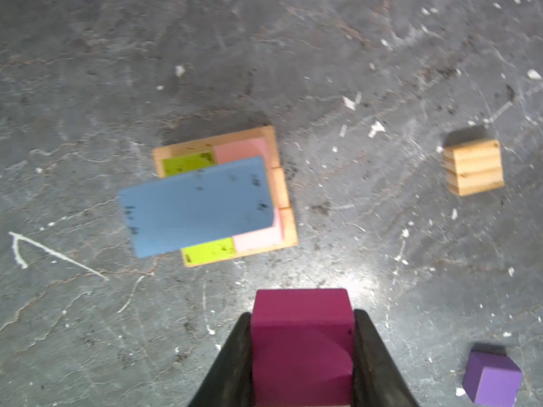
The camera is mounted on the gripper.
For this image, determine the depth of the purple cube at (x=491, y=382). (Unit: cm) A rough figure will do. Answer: 20 cm
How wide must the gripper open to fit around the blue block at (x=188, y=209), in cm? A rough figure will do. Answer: 3 cm
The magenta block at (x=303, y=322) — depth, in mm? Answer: 80 mm
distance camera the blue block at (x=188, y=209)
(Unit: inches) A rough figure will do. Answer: 5 in
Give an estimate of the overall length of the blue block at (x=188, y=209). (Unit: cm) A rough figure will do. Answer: 6 cm
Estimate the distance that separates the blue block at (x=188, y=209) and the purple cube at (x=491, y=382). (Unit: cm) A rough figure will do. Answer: 24 cm
